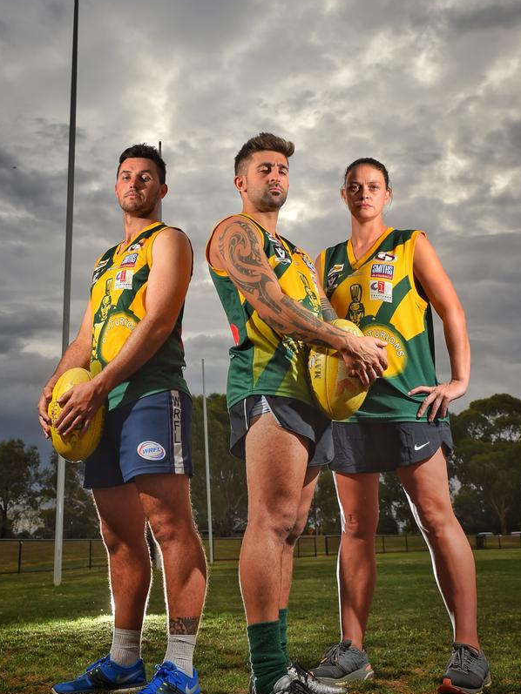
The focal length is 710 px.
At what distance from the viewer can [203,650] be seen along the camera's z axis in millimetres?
5385

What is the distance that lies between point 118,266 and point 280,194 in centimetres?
103

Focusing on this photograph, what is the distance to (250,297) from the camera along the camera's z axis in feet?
10.7

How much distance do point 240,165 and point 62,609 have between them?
324 inches

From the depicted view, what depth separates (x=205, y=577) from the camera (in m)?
3.69

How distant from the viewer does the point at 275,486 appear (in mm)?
3082

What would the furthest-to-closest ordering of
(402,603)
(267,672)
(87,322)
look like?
(402,603)
(87,322)
(267,672)

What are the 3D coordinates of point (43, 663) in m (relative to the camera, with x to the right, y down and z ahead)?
(-1.48, 2.16, 4.89)

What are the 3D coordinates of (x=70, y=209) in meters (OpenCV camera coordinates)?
(-3.69, -2.67, 13.78)

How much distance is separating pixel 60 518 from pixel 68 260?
16.7ft

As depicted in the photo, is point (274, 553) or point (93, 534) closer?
point (274, 553)

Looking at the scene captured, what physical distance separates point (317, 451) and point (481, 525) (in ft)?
127

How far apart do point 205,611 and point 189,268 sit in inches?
238

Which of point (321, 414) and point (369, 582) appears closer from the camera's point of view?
point (321, 414)

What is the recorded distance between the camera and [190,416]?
12.3 ft

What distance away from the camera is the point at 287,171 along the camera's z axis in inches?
143

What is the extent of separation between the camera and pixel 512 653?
16.1 ft

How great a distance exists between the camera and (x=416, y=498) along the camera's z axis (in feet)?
13.0

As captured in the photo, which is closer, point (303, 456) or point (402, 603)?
point (303, 456)

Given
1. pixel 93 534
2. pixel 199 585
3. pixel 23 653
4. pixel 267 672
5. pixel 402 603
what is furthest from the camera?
pixel 93 534

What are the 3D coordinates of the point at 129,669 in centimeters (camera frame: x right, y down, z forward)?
(-70, 172, 383)

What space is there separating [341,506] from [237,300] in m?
1.50

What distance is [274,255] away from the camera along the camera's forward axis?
347 centimetres
